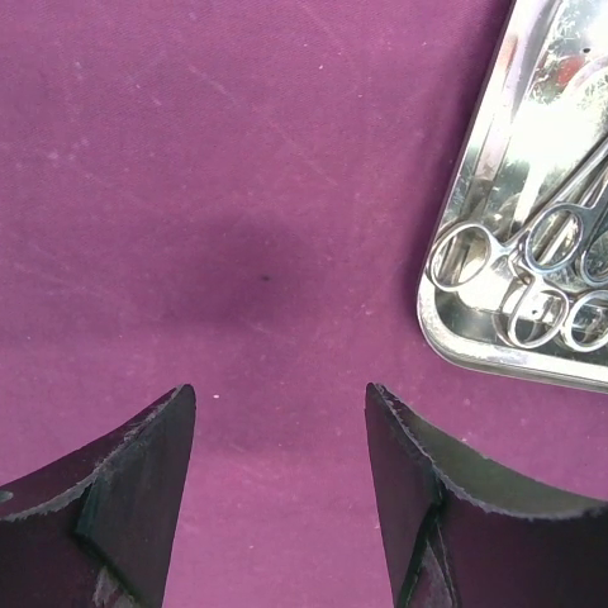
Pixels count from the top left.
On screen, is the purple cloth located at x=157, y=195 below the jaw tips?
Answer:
No.
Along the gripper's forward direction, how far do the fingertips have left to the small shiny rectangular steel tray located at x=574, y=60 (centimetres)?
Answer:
9.8 centimetres from the fingertips.
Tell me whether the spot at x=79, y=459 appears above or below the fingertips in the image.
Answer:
In the image, the spot at x=79, y=459 is below the fingertips.
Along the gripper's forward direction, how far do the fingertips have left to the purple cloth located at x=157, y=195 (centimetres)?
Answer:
6.1 centimetres from the fingertips.
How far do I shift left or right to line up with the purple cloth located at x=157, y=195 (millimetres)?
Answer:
Maybe 43 millimetres to the left.
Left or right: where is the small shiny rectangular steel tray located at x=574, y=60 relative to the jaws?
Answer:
Right!
